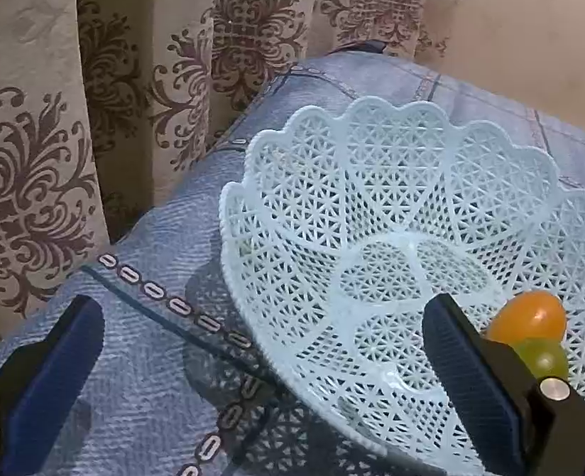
Input: Depth to the spot at 515,445, please. Reply in plain English.
Output: Along the camera's viewing axis, the spot at 515,445 is 6.7 cm out.
Input: Depth to the spot at 196,96, please. Reply in plain English.
Output: In this image, the depth of the spot at 196,96 is roughly 25.7 cm.
Input: How far off is the spot at 421,359 from whoever took this picture? Reply in plain English.
Output: From the viewpoint of this photo, the spot at 421,359 is 19.3 cm away.
Input: How far away from the viewer does the spot at 524,160 sit? Reply in plain English.
Output: The distance between the lens and the spot at 524,160 is 24.1 cm.
Input: What is the direct line distance between the spot at 524,160 and the spot at 325,205? Reply in plain English.
Output: The spot at 524,160 and the spot at 325,205 sit about 12.9 cm from each other.
Input: i need the depth for the spot at 311,440
Reply in plain English.
Output: The distance from the camera to the spot at 311,440 is 16.2 cm.
